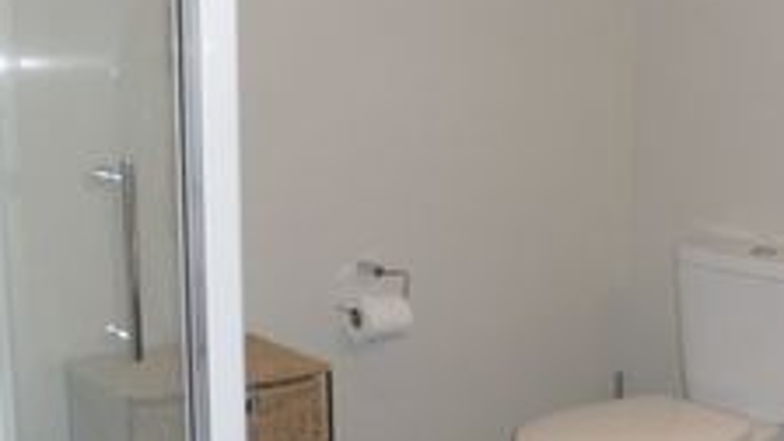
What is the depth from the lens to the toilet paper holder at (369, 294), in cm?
253.4
